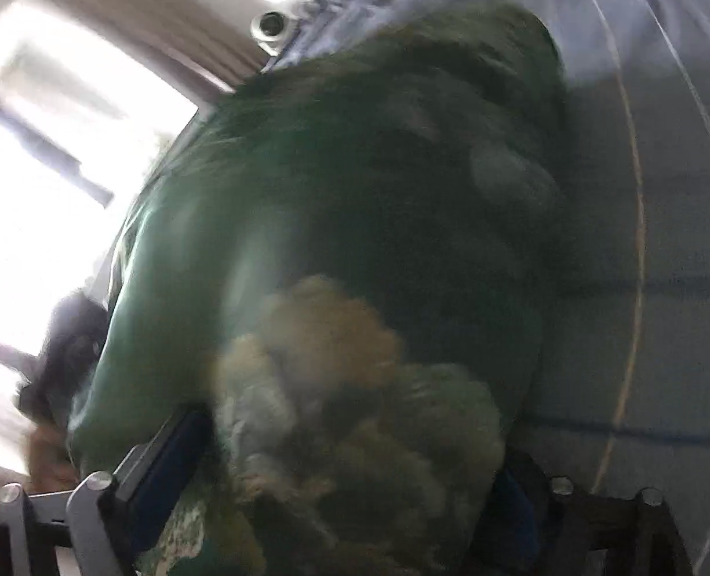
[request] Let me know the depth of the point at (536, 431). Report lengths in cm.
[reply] Roughly 8 centimeters.
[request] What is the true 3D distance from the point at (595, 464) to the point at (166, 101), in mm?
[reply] Roughly 2673 millimeters.
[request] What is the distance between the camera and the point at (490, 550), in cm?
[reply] Roughly 6 centimeters.
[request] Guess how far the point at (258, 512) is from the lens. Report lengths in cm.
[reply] Roughly 6 centimeters.
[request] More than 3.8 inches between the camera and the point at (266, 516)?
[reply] Nope.
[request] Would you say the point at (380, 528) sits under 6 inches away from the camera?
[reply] Yep.
